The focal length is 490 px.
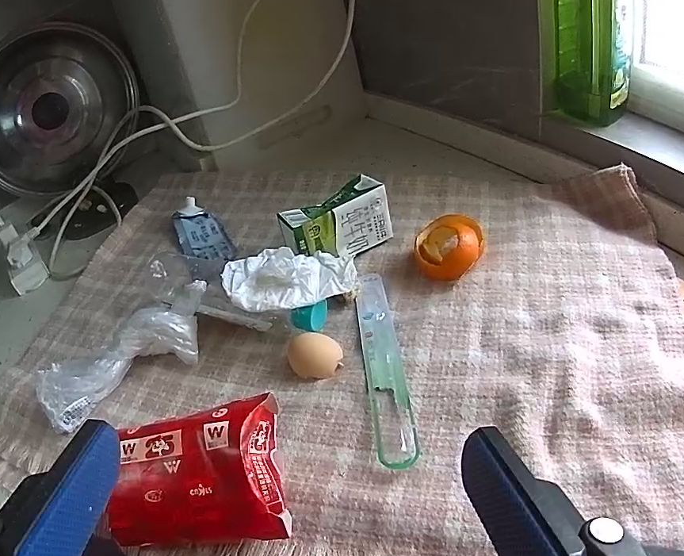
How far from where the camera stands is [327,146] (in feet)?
2.37

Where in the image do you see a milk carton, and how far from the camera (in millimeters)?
(338, 220), 467 millimeters

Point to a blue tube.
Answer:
(202, 235)

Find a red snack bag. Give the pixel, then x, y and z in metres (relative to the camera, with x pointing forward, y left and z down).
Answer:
(202,474), at (0.276, 0.084, 0.122)

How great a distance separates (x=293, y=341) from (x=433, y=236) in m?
0.17

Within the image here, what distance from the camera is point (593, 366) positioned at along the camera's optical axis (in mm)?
343

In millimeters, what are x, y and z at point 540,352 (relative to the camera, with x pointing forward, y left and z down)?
(355, -155, 56)

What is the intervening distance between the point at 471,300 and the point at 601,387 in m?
0.14

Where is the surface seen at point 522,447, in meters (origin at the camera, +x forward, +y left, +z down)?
(0.297, -0.123, 0.111)

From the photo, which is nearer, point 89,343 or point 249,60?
point 89,343

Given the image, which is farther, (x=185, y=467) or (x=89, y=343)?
(x=89, y=343)

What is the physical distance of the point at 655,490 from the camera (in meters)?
0.26

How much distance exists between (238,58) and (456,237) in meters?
0.40

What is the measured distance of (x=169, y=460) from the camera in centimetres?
28.3

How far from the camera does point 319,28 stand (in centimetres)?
66.4

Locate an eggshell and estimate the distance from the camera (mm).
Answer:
(314,356), 384 mm

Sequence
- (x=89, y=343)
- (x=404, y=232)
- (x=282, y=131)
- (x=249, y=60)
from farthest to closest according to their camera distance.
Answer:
(x=282, y=131), (x=249, y=60), (x=404, y=232), (x=89, y=343)

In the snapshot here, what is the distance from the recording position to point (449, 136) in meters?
0.67

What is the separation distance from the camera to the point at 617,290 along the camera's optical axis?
1.316ft

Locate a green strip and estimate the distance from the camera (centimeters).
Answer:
(385, 375), 37.1 centimeters

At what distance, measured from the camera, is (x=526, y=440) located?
0.987 feet

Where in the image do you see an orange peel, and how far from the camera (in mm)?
[449, 248], 435 mm

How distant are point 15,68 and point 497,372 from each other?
2.586 ft
